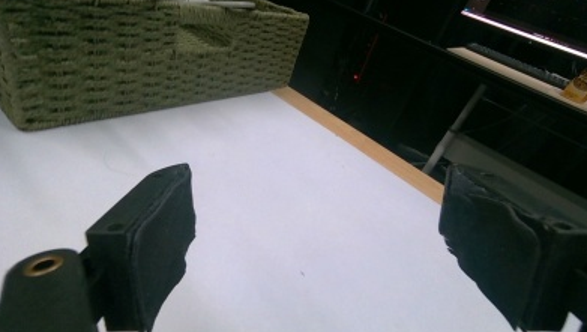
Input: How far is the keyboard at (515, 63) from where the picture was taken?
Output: Around 48.1 inches.
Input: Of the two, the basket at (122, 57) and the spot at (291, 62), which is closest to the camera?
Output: the basket at (122, 57)
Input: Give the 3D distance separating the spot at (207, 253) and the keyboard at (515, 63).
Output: Just about 55.1 inches.
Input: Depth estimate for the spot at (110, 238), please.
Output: Somewhere near 2.4 inches.
